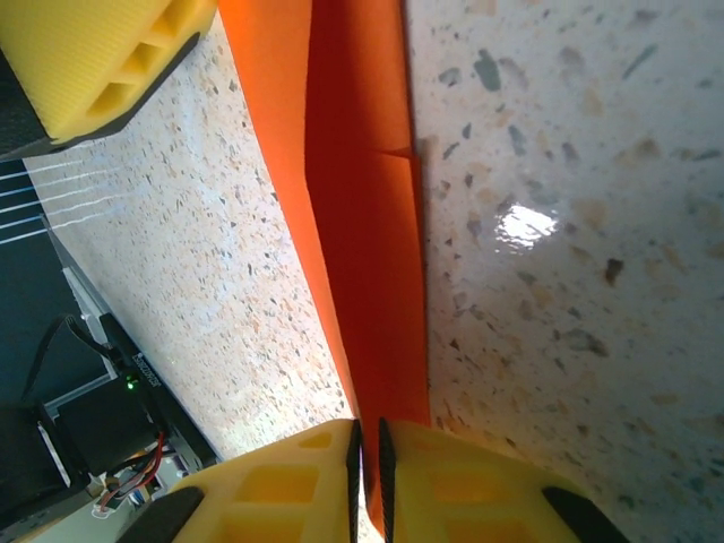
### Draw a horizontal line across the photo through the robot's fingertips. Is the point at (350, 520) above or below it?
below

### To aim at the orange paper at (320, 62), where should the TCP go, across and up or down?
left 0.8 centimeters, up 7.2 centimeters

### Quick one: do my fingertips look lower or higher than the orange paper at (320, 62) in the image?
lower

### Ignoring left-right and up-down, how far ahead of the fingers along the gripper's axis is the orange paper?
approximately 0.9 centimeters

